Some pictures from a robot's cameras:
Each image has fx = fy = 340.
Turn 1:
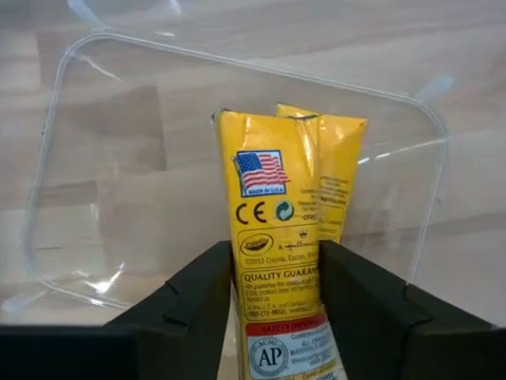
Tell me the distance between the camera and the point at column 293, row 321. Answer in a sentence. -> In camera coordinates, the point at column 293, row 321 has a depth of 97 mm.
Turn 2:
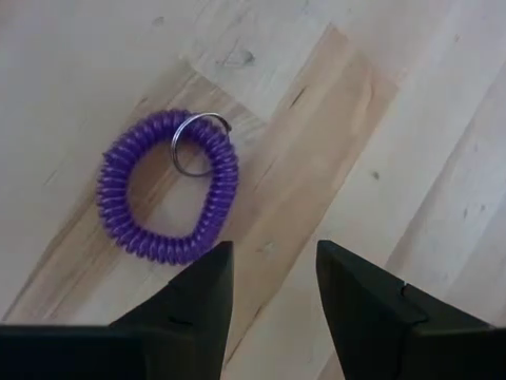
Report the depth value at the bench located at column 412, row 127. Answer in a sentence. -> The bench located at column 412, row 127 lies at roughly 156 mm from the camera.
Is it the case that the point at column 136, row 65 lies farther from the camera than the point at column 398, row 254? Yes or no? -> no
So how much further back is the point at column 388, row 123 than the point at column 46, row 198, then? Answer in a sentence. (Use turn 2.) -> How much farther the point at column 388, row 123 is than the point at column 46, row 198 from the camera: 40 mm.
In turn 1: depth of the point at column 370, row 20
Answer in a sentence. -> The distance between the lens and the point at column 370, row 20 is 148 mm.
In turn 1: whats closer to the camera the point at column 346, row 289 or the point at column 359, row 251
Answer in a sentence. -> Of the two, the point at column 346, row 289 and the point at column 359, row 251, the one nearest the camera is the point at column 346, row 289.
